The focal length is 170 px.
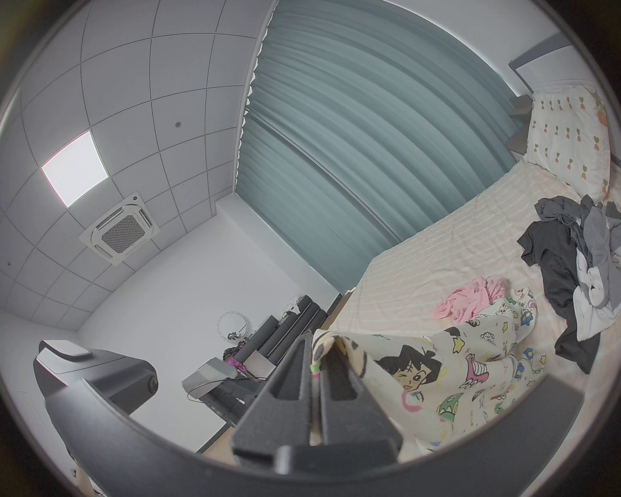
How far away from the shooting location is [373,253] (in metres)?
1.974

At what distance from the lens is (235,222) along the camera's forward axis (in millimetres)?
2875

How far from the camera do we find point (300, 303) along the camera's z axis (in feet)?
8.816

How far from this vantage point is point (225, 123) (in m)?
1.757

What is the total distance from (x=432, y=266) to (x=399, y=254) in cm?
49.8

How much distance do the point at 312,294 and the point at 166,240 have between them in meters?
2.788

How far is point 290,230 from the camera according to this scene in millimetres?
2767

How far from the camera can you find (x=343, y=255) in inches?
92.05

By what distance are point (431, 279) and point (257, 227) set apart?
2.792 m

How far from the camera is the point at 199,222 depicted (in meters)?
2.903

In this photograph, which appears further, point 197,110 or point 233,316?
point 233,316

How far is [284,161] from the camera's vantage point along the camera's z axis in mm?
1962

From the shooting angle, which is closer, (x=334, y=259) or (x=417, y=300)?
(x=417, y=300)

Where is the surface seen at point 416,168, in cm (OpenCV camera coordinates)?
(88.6, -66.6, 117.4)

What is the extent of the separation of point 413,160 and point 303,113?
1166mm

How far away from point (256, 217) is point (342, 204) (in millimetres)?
1820

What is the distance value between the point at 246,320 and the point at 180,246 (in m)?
1.813

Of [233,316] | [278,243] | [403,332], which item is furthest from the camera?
[278,243]

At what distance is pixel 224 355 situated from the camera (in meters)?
2.075

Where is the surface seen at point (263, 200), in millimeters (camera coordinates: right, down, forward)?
(-794, -810, 2710)

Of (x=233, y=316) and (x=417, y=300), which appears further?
(x=233, y=316)

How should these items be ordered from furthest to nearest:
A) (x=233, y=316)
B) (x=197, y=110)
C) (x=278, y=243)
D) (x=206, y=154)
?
1. (x=278, y=243)
2. (x=233, y=316)
3. (x=206, y=154)
4. (x=197, y=110)

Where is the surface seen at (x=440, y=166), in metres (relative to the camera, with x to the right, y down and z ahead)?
(1.037, -0.651, 1.043)
